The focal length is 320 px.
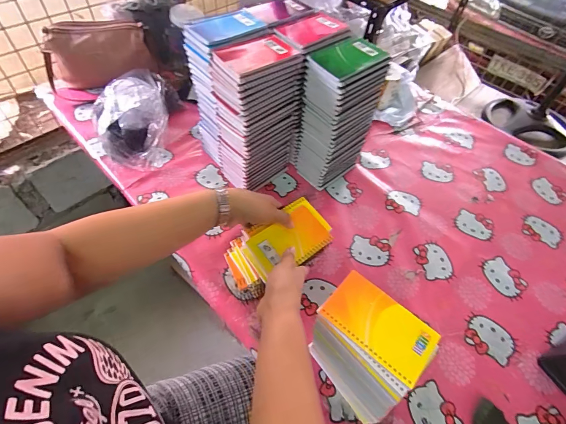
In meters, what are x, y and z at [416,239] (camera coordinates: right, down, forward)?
(0.285, 0.059, 0.684)

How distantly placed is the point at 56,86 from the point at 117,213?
756 mm

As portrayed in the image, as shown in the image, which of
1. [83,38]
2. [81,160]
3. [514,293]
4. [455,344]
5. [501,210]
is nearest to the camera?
[455,344]

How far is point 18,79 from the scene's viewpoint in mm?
876

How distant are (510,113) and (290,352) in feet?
5.512

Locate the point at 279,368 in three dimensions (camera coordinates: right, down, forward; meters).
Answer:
(-0.004, 0.174, 0.357)

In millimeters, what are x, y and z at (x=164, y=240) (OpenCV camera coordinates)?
(-157, 38, 425)

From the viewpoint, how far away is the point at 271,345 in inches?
14.87

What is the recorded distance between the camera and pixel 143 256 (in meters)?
0.412

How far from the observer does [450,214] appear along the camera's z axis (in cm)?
72.9

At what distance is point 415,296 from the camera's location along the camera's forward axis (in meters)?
0.606

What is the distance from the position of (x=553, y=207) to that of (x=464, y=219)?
9.14 inches

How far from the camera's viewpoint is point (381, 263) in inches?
25.50

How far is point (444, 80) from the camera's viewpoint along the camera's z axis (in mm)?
1583

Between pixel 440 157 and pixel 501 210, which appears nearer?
pixel 501 210

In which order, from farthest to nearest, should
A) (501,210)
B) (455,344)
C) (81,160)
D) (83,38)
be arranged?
(81,160), (83,38), (501,210), (455,344)

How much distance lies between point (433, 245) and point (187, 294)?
0.931 metres

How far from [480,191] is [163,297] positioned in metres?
1.118

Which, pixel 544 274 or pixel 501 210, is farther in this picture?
pixel 501 210

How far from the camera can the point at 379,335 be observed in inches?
15.35

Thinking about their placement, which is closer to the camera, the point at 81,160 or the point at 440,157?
the point at 440,157

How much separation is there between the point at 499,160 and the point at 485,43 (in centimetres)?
121.8

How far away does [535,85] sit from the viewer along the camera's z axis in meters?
2.042
